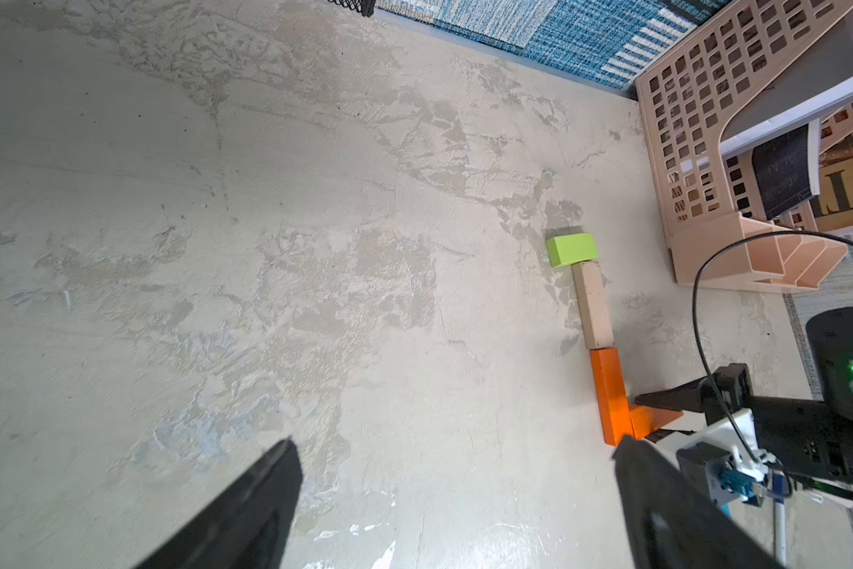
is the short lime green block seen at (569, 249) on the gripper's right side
yes

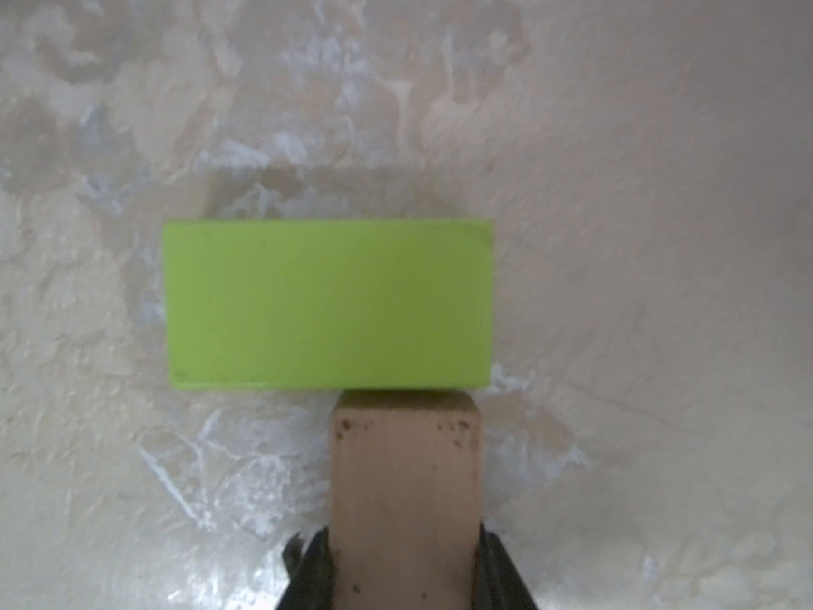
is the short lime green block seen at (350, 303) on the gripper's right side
no

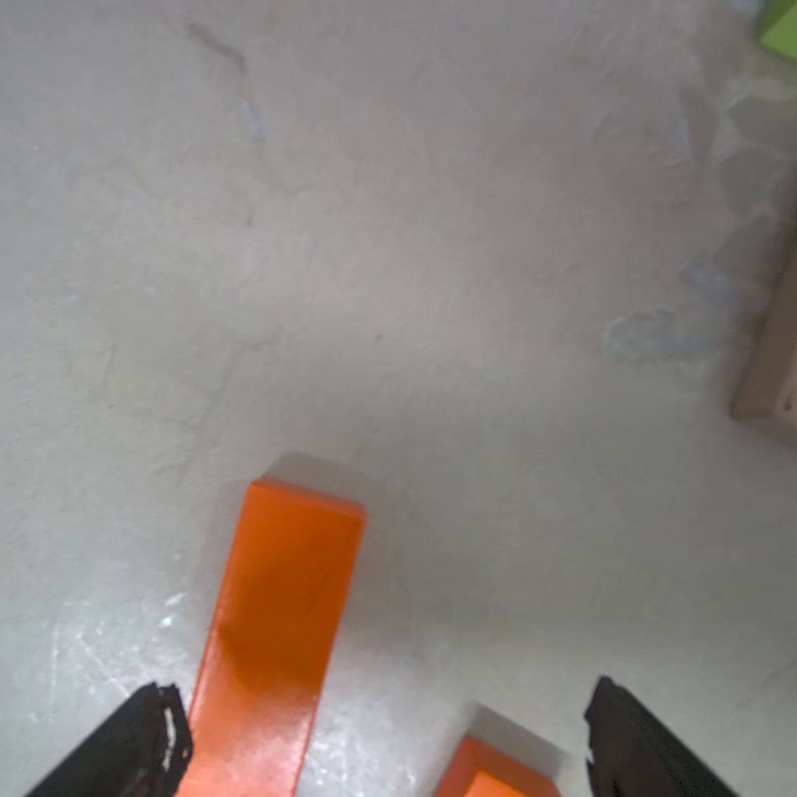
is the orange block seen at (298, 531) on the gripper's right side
no

